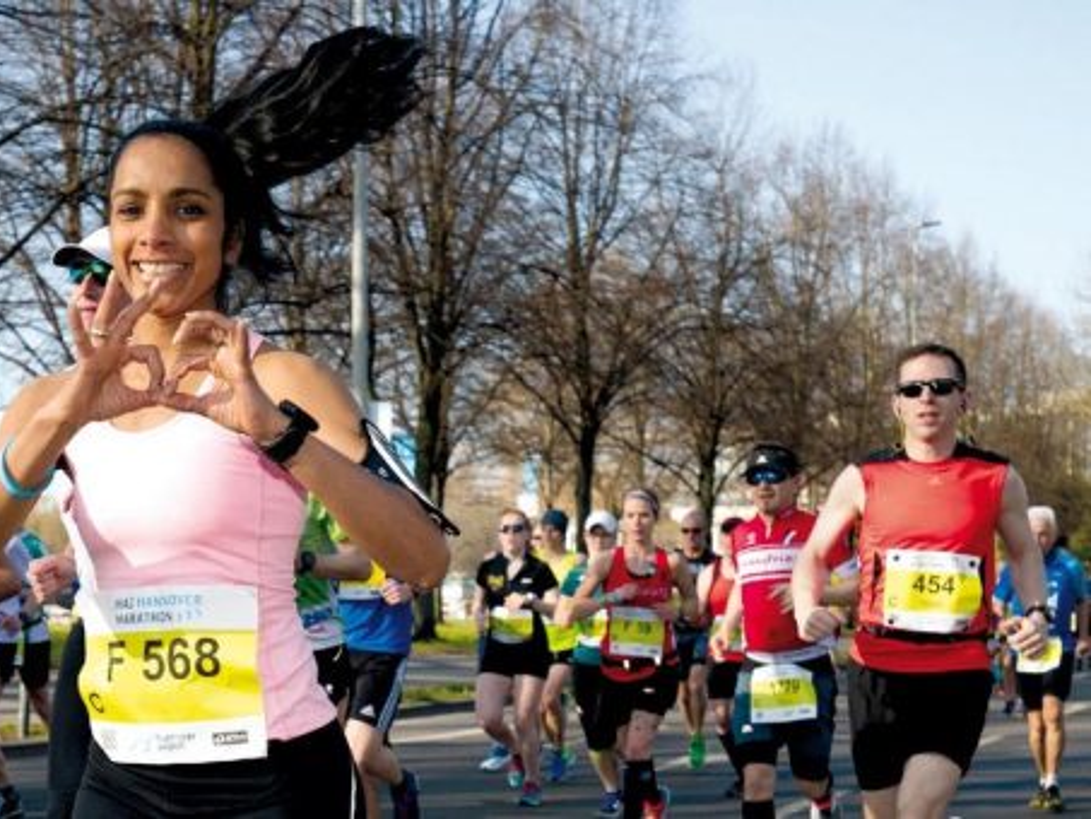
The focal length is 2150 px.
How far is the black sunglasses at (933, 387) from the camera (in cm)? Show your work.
Edge pixels: (893, 391), (964, 385)
Actual size ≈ 24.6 cm
Size in pixels = √((964 - 893)² + (391 - 385)²) = 71 px
Distance = focal length · actual size / size in pixels = 2150 · 24.6 / 71 = 744.9 cm
